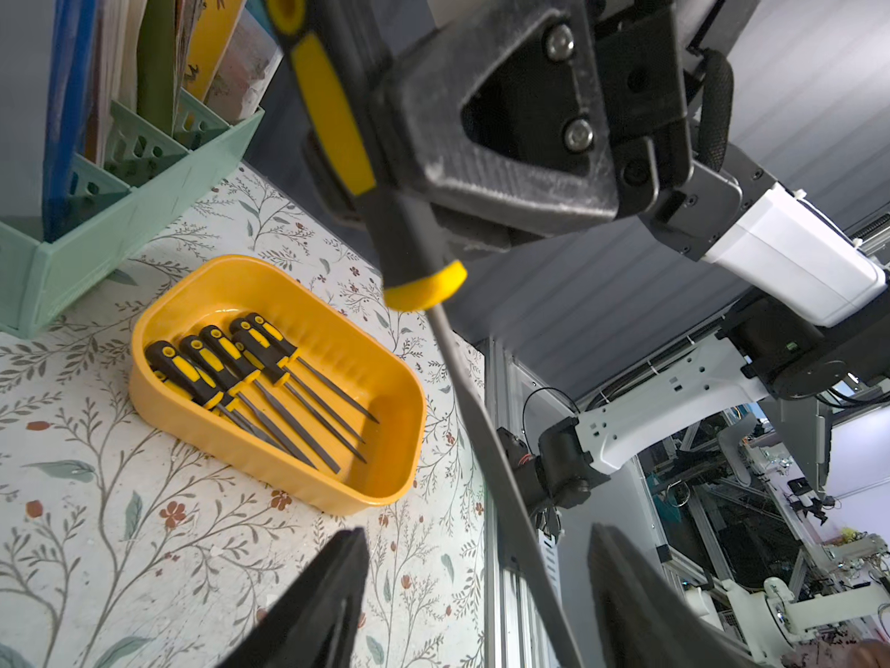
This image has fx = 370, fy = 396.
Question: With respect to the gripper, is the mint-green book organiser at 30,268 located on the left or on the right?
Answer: left

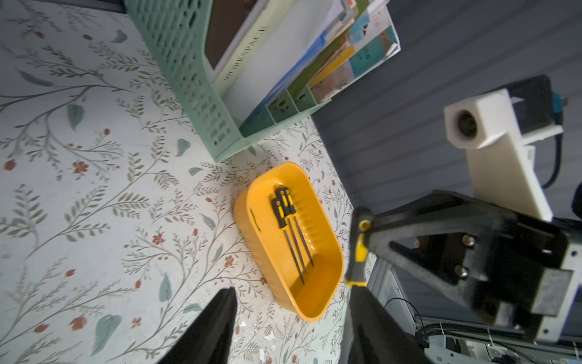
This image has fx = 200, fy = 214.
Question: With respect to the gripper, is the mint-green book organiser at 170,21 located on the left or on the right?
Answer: left

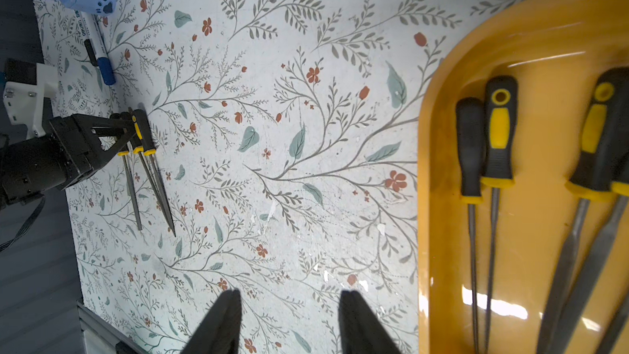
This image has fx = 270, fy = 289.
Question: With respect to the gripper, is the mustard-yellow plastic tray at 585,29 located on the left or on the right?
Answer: right

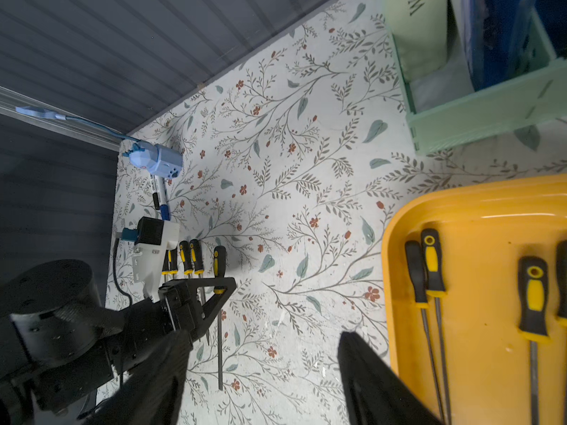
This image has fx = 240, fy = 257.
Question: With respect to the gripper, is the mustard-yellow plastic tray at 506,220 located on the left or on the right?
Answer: right

